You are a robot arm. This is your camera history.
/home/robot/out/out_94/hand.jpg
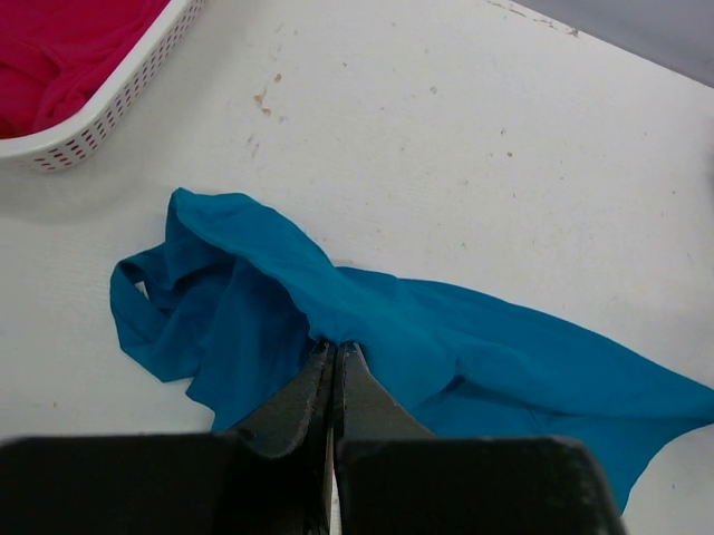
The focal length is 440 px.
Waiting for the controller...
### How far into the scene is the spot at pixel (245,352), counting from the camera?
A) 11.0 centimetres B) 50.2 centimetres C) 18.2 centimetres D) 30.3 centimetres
D) 30.3 centimetres

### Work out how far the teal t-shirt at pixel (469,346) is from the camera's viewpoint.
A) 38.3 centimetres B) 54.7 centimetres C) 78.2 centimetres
A) 38.3 centimetres

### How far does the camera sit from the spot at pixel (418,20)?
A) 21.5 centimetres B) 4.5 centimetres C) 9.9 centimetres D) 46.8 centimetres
D) 46.8 centimetres

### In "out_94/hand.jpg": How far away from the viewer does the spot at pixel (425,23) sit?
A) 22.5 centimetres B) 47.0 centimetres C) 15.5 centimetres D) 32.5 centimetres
B) 47.0 centimetres

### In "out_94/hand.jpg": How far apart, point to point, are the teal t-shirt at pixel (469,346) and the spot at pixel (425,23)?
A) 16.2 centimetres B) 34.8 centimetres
B) 34.8 centimetres

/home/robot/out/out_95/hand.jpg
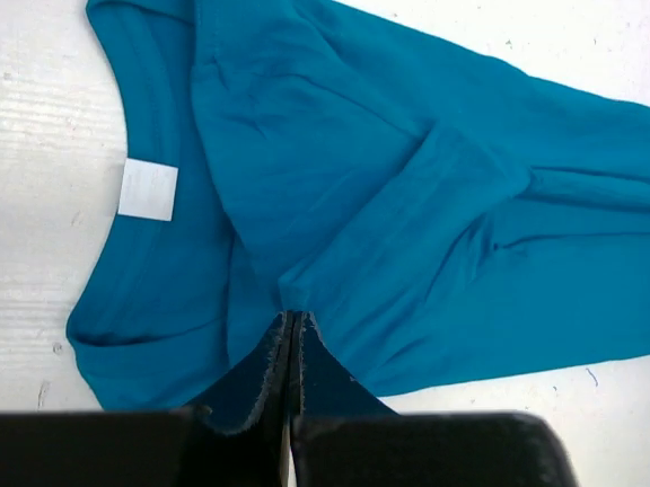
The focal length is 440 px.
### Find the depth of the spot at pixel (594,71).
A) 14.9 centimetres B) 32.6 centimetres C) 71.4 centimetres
B) 32.6 centimetres

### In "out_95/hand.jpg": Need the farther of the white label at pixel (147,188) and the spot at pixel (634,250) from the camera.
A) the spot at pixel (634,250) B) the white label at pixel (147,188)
A) the spot at pixel (634,250)

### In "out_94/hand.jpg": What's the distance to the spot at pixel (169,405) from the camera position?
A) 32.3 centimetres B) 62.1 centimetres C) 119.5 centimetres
A) 32.3 centimetres

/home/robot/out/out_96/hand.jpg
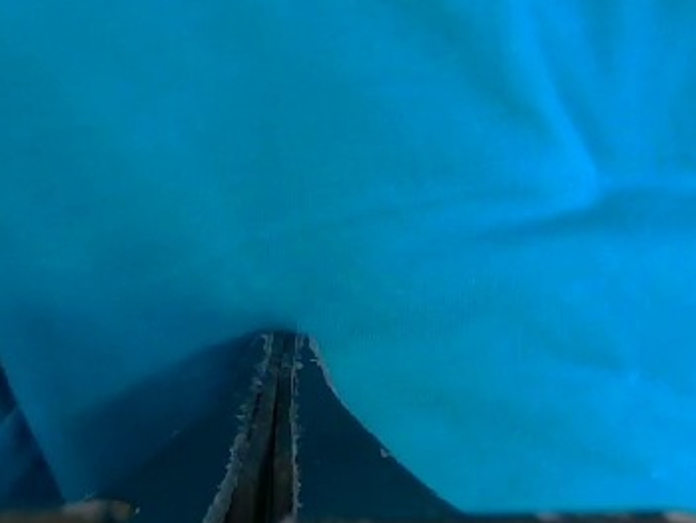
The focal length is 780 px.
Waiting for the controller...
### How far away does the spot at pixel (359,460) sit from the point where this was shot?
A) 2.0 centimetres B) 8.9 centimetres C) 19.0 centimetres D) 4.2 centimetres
B) 8.9 centimetres

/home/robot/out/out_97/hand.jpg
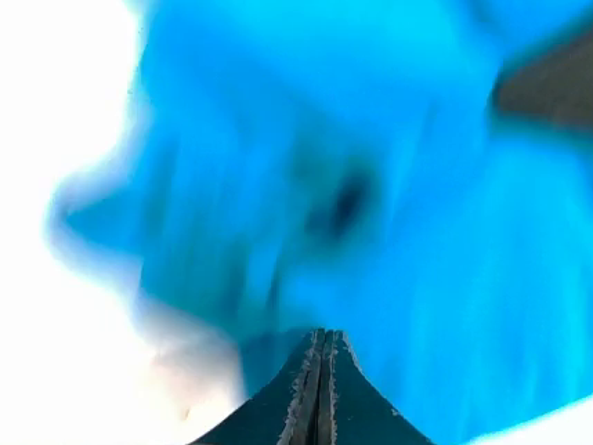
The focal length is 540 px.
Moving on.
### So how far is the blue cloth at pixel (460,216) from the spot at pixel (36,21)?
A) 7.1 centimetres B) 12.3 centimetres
B) 12.3 centimetres

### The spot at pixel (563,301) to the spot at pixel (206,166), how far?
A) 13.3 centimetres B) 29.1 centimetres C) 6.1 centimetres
A) 13.3 centimetres

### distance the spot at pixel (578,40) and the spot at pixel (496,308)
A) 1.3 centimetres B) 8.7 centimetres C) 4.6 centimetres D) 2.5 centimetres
B) 8.7 centimetres

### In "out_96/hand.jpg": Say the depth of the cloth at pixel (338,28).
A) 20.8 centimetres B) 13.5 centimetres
B) 13.5 centimetres

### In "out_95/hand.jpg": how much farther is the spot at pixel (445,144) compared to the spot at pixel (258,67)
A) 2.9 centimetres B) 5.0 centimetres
B) 5.0 centimetres

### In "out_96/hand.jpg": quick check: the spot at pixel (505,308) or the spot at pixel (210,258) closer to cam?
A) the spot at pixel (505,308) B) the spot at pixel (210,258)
B) the spot at pixel (210,258)

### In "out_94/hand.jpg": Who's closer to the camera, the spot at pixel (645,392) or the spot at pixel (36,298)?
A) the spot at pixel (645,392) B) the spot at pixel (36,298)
B) the spot at pixel (36,298)

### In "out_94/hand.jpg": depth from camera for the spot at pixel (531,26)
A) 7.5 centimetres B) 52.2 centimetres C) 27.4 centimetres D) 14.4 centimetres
B) 52.2 centimetres

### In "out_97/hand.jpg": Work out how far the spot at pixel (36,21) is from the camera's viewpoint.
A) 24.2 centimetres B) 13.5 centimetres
B) 13.5 centimetres

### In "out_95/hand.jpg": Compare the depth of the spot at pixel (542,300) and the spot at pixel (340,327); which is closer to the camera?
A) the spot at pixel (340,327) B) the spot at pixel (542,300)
A) the spot at pixel (340,327)

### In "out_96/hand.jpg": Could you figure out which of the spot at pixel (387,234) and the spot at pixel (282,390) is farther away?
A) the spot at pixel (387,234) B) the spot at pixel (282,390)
A) the spot at pixel (387,234)

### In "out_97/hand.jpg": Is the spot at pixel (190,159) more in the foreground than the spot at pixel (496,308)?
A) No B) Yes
B) Yes

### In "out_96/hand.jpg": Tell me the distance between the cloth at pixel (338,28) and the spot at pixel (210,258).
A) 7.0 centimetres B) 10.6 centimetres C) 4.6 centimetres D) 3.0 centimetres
C) 4.6 centimetres

